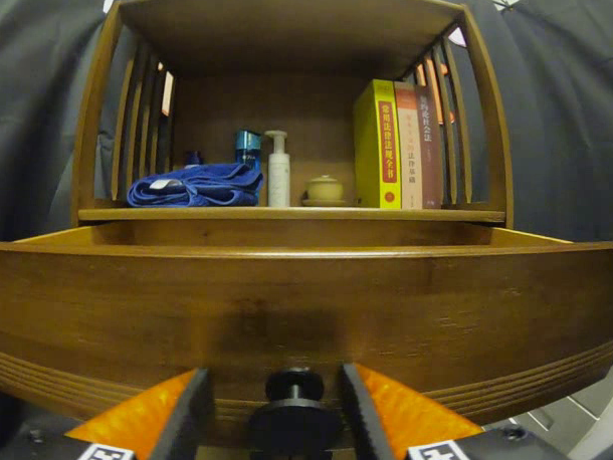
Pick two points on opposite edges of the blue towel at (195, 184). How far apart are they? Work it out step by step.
Actual span ≈ 18.4 cm
Opposite edges: (131, 186), (260, 184)
Span in the image = √((260 − 131)² + (186 − 184)²) = 129 px
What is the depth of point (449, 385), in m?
0.14
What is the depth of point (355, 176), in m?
0.65
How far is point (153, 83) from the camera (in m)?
0.54
